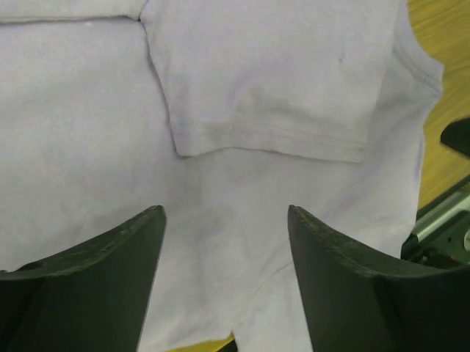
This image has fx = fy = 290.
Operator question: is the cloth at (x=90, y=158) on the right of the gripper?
No
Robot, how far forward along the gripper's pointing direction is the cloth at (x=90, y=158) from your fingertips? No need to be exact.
About 4cm
